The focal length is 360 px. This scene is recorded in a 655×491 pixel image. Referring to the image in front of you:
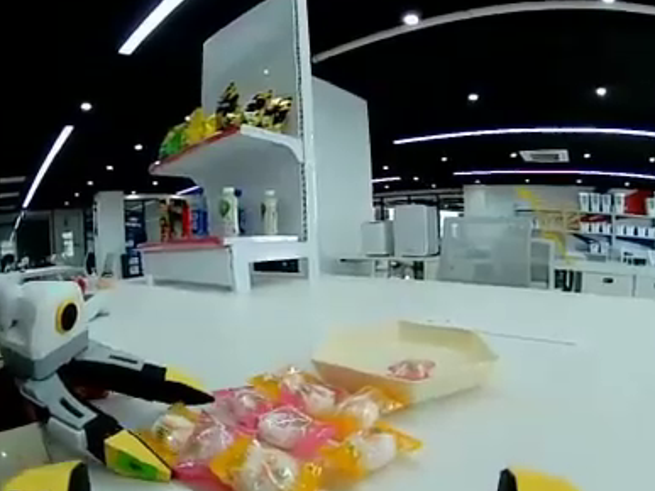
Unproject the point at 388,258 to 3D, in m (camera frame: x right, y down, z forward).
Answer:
(0.483, 0.093, 2.812)

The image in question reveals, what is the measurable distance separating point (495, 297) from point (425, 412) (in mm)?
692

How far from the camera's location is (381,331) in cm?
47.9

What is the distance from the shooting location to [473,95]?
12.487 ft

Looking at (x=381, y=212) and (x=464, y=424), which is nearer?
(x=464, y=424)

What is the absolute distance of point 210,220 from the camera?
4.305 ft

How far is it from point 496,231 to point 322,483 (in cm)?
155.6

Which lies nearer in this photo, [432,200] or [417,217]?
[417,217]

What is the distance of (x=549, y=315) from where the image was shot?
0.634m

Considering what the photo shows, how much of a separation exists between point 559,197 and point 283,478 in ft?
23.967

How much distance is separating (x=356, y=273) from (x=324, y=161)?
1.055 m

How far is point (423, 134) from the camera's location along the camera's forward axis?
5184 millimetres

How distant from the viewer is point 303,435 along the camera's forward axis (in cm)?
22.1

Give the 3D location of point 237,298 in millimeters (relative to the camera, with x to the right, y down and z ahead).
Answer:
(-240, 141, 932)

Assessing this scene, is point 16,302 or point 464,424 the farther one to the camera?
point 464,424

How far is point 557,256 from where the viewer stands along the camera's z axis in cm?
218.2

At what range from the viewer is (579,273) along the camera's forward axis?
6.415 feet

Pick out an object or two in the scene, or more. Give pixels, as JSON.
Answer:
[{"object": "bowl", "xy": [401, 359]}]
